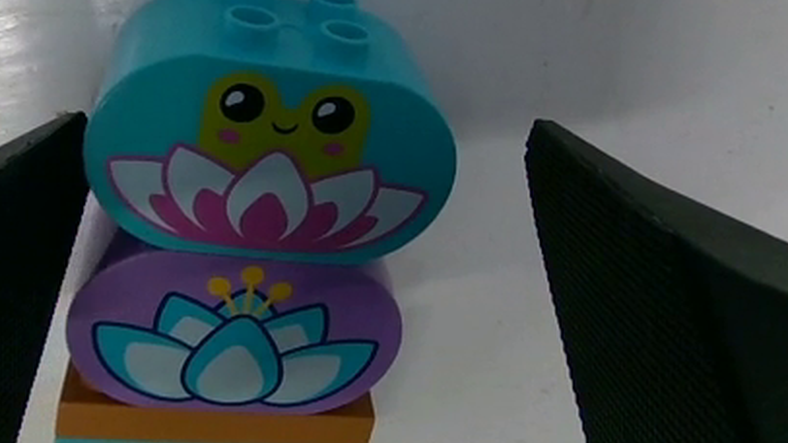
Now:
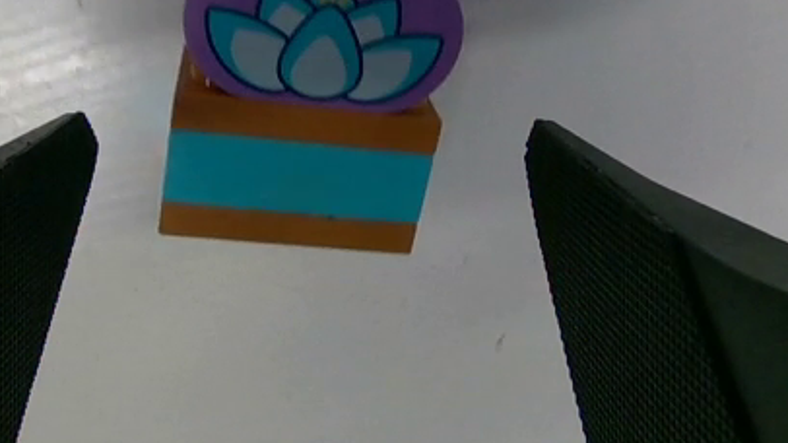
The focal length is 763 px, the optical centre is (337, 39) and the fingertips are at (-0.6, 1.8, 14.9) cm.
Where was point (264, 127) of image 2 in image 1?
[167, 432]
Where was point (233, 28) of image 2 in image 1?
[127, 341]
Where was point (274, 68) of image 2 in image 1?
[177, 378]
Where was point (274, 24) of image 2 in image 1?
[176, 336]
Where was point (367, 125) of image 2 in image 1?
[289, 425]
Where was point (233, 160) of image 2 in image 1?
out of view
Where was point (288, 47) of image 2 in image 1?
[193, 357]
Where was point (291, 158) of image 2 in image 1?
out of view
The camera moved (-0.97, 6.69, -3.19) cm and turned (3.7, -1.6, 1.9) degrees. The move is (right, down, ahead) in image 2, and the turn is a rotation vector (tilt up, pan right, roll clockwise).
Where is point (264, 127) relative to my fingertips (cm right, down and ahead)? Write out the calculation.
In image 1: (167, 432)
Lens distortion: small
Corrected for the turn = (167, 432) rotated by (-3.7, 1.6, -1.9) degrees = (198, 499)
Parallax in y = 499 - 127 = 372 px
Pixels from centre = 499 - 39 = 460 px
Depth = (focal length · move down - pixels from centre · move ahead) / parallax = (763 · 6.69 - 460 · (-3.19)) / 372 = (5104.47 - (-1467.4)) / 372 = 6571.87 / 372 = 17.7 cm
Right of the camera = (x - centre x) · depth / focal length = (264 - 337) · 17.7 / 763 = -1.7 cm
Down from the camera = (y - centre y) · depth / focal length = (127 - 39) · 17.7 / 763 = 2.0 cm
Offset = (right, down, depth) - fingertips = (-1.7, 2.0, 17.7) - (-0.6, 1.8, 14.9) = (-1.1, 0.2, 2.8) cm
If I closed now, would that point be between the fingertips? no
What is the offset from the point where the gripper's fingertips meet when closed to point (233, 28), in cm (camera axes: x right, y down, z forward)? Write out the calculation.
In image 1: (127, 341)
Lens distortion: small
Corrected for the turn = (127, 341) rotated by (-3.7, 1.6, -1.9) degrees = (155, 404)
Parallax in y = 404 - 28 = 376 px
Pixels from centre = 404 - 39 = 365 px
Depth = (focal length · move down - pixels from centre · move ahead) / parallax = (763 · 6.69 - 365 · (-3.19)) / 376 = (5104.47 - (-1164.35)) / 376 = 6268.82 / 376 = 16.7 cm
Right of the camera = (x - centre x) · depth / focal length = (233 - 337) · 16.7 / 763 = -2.3 cm
Down from the camera = (y - centre y) · depth / focal length = (28 - 39) · 16.7 / 763 = -0.2 cm
Offset = (right, down, depth) - fingertips = (-2.3, -0.2, 16.7) - (-0.6, 1.8, 14.9) = (-1.7, -2.0, 1.8) cm
If I closed now, would that point be between the fingertips? no
